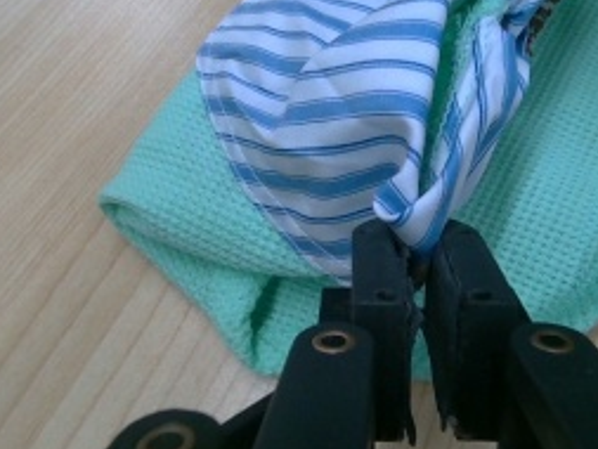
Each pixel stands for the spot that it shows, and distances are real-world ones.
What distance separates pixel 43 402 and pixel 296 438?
0.373ft

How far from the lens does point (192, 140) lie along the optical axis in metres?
0.126

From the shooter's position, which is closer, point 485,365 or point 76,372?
point 485,365

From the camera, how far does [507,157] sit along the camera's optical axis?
0.474ft

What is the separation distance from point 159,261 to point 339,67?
8.6 cm

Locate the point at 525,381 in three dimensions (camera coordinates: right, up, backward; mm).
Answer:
(28, -20, -61)

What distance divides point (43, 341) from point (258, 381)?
0.063 metres

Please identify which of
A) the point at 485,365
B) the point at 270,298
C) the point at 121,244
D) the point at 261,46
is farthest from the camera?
the point at 121,244

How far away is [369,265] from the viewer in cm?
8.2

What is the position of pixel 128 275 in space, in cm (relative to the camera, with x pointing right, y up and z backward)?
(-4.8, -1.5, -15.3)

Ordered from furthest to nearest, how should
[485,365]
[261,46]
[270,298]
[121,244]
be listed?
1. [121,244]
2. [270,298]
3. [261,46]
4. [485,365]

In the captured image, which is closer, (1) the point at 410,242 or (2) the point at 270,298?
(1) the point at 410,242

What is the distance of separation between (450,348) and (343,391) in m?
0.023

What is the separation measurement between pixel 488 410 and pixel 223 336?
0.083 metres

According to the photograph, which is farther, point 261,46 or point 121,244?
point 121,244

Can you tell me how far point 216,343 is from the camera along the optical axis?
0.463 ft

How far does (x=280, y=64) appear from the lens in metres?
0.102

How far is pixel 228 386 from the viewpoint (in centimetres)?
13.7

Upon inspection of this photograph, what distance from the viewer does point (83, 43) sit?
19.1cm

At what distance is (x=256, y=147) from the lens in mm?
102

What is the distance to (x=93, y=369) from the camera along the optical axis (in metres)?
0.144

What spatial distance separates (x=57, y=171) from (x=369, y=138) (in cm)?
12.2

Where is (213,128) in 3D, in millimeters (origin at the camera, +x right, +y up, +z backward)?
(-18, 21, -117)
